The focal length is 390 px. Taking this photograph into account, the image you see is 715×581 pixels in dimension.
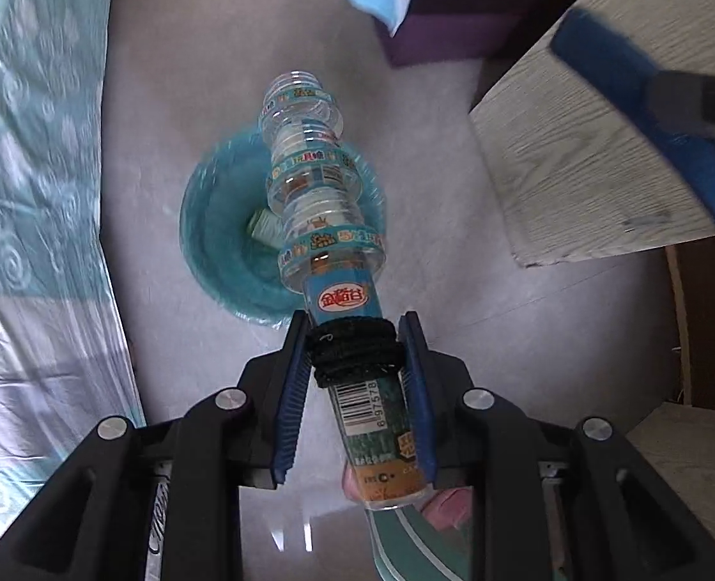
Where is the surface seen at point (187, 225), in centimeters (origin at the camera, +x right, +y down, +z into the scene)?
(-19.2, -6.9, 41.3)

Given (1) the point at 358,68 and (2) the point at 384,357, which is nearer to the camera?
(2) the point at 384,357

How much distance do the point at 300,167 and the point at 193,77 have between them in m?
0.73

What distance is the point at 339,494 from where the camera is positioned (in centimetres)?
70.1

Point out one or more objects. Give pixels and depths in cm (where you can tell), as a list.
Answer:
- clear ribbed plastic bottle (319, 193)
- teal-lined trash bin (220, 219): 54.4 cm

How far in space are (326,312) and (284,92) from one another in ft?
0.30

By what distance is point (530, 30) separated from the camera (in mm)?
628

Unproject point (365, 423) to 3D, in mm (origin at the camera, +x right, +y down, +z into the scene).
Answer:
(2, 36, 104)

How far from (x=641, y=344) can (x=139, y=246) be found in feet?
3.82

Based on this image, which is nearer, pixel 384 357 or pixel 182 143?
pixel 384 357

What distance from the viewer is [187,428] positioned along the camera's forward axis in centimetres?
7.1

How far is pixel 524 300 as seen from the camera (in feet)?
2.52

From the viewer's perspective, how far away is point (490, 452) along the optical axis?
0.215 feet

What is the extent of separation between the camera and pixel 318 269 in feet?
0.36

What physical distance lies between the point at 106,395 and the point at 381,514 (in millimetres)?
422

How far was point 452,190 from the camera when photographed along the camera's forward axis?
2.455 ft

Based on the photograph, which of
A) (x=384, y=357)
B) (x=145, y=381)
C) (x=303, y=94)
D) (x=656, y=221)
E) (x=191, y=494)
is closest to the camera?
(x=191, y=494)

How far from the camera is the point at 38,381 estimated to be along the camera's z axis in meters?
0.30
